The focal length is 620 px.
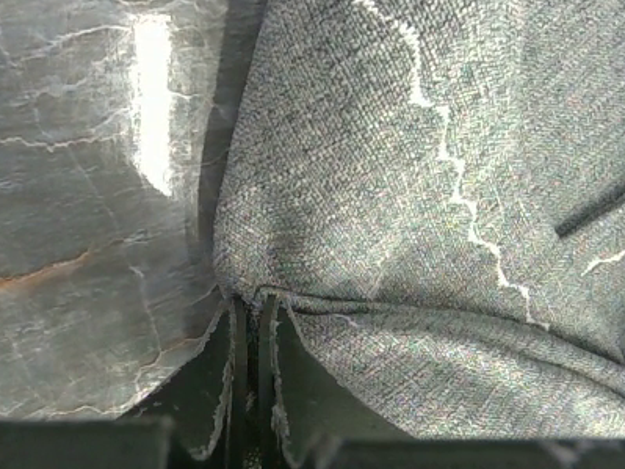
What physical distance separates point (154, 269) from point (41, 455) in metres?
0.107

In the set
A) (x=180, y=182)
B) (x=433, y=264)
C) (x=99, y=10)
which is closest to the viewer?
(x=99, y=10)

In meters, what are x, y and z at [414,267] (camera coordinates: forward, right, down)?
(0.163, 0.026, 0.009)

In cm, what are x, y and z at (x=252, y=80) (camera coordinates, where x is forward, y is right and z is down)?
(12.8, -1.3, -3.2)

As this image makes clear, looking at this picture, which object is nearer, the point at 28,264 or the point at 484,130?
the point at 28,264

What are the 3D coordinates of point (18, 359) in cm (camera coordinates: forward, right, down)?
(12.8, -6.4, 2.7)

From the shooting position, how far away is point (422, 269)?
0.165 m

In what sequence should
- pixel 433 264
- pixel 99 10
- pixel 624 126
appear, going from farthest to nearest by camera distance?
pixel 624 126
pixel 433 264
pixel 99 10

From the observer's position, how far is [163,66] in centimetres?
12.1

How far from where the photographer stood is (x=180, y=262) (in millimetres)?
140

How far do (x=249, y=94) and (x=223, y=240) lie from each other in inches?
1.30

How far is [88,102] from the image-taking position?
0.380ft

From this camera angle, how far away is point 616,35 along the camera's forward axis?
18.0 centimetres

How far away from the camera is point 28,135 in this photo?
0.368 ft

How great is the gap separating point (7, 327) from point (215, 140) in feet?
0.195

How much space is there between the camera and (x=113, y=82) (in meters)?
0.117

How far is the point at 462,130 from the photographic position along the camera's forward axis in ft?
0.472

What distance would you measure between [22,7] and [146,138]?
34mm

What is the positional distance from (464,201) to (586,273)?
0.080 metres

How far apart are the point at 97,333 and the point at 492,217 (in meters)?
0.107

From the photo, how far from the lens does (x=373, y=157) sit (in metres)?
0.135

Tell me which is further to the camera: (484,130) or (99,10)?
(484,130)

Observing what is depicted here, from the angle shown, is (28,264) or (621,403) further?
(621,403)
